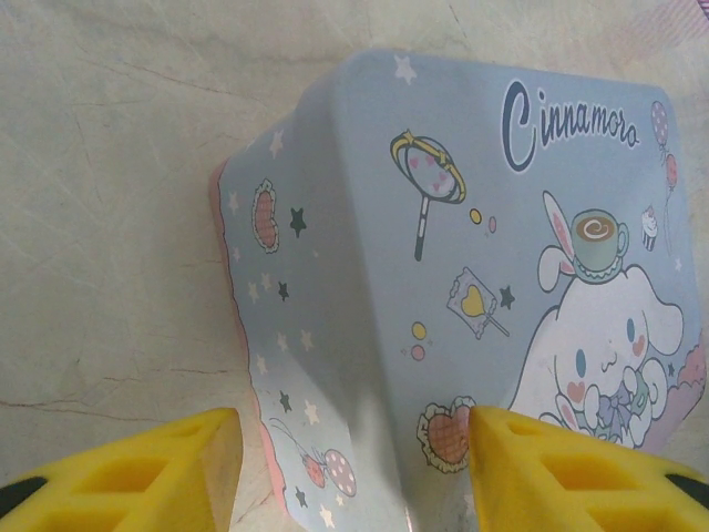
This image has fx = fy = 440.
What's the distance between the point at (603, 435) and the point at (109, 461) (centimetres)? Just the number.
12.8

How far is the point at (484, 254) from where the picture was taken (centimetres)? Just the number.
9.8

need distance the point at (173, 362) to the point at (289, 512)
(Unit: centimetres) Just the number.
6.0

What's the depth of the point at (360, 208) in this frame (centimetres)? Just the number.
8.0

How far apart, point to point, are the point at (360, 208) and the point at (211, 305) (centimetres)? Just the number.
7.6

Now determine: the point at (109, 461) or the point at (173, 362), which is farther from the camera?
point at (173, 362)

